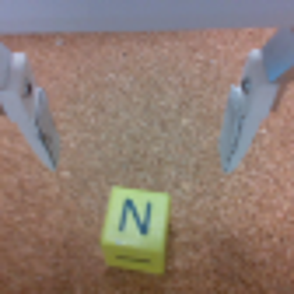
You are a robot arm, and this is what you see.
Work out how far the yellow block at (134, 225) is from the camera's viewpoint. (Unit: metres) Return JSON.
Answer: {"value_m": 0.202}
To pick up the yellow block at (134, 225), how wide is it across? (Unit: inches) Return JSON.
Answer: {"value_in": 1.3}
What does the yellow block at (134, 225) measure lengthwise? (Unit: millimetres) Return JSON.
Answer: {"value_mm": 47}
